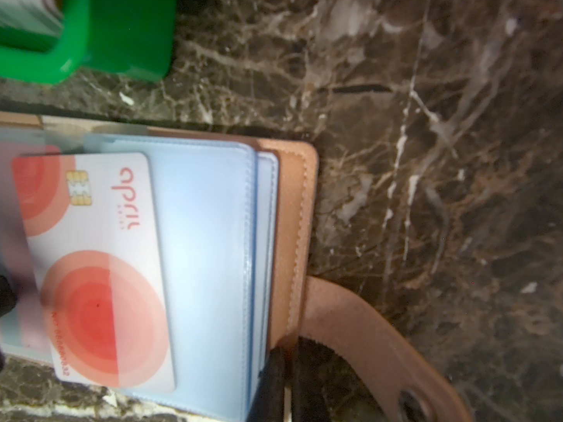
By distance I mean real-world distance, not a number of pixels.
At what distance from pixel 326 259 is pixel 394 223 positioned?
25mm

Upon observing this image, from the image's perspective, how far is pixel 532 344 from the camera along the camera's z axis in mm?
80

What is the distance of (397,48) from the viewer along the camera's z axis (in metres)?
0.074

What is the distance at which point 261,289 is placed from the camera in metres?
0.085

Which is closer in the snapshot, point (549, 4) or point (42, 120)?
point (549, 4)

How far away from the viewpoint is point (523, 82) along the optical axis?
0.070 meters

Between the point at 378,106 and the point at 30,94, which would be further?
the point at 30,94

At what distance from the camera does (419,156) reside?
78mm

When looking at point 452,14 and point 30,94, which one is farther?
point 30,94

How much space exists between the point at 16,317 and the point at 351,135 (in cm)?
14.8

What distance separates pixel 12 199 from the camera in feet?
0.325

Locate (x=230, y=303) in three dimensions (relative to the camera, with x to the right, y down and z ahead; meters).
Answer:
(-0.017, 0.028, 0.087)

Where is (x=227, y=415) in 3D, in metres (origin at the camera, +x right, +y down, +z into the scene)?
(-0.020, 0.071, 0.098)

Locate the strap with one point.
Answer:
[380, 345]

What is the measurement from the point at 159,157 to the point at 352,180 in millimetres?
61

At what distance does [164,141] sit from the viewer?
0.081 m

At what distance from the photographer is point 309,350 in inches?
3.59

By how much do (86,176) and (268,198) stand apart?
2.32 inches
